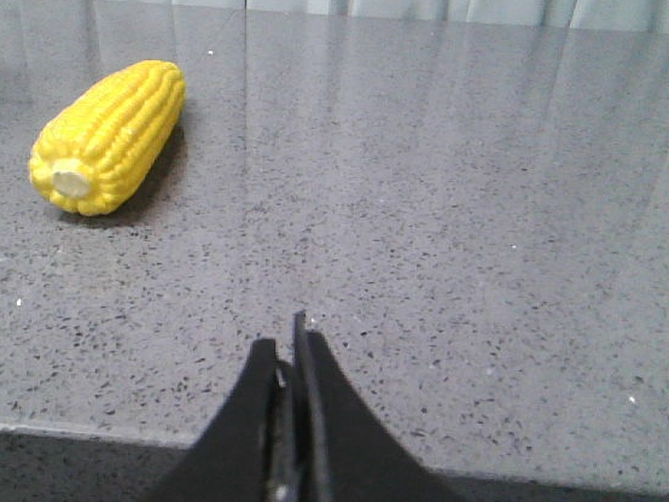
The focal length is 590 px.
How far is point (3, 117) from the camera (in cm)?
40.1
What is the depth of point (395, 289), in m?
0.254
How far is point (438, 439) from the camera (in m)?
0.187
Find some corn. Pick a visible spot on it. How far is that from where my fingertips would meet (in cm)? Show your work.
Where the fingertips would meet: pixel (294, 382), depth ≈ 11.7 cm
Corn: pixel (93, 155), depth ≈ 26.8 cm
Ahead = object depth − fingertip depth = 26.8 − 11.7 = 15.1 cm
Right of the fingertips ≈ -8.6 cm
Down from the fingertips ≈ -6.1 cm
Straight-line distance = √(ahead² + right² + down²) = √(15.1² + (-8.6)² + (-6.1)²) = 18.4 cm
